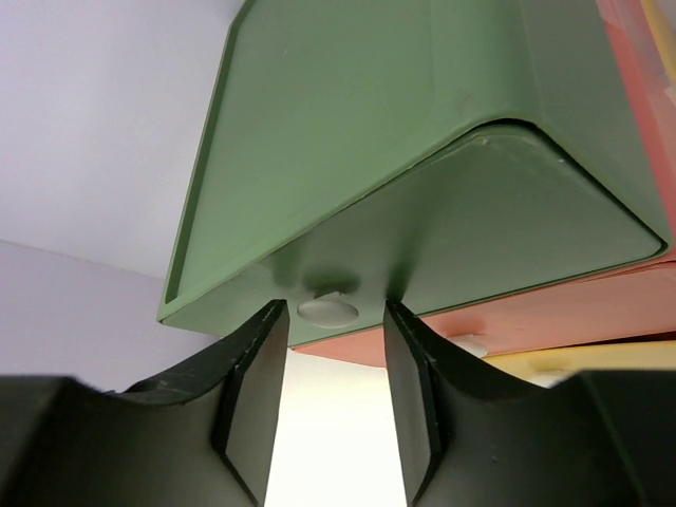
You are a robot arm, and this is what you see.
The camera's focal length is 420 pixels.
Operator: How far back from the lens is the orange-red drawer at (528, 317) in centimeters? Answer in a sentence.
Robot: It's roughly 14.6 cm from the lens.
Operator: Between the spot at (568, 342) and the green drawer at (475, 189), what's the distance in centimeters? Tell me briefly.
Robot: 13.2 cm
Operator: Range to the green drawer at (475, 189) in centimeters? Tell me briefly.
Robot: Roughly 7.8 cm from the viewpoint.
Operator: distance from camera to the spot at (559, 67) in centimeters? Tell me briefly.
Robot: 7.4 cm or so.
Operator: What's the depth to the spot at (428, 174) in centimeters? Tell me briefly.
Robot: Approximately 7.6 cm.
Operator: Estimate the distance from the camera to the spot at (435, 249). Measure in centimeters. Answer in a sentence.
Robot: The spot at (435, 249) sits about 10.3 cm away.
Operator: How far from the camera would you say the spot at (286, 81) is in centimeters? Tell me briefly.
Robot: Maybe 15.5 cm.
Operator: Give the depth of the spot at (568, 342) relative to the camera. Measure in centimeters. Answer in a sentence.
Robot: I'd say 17.5 cm.
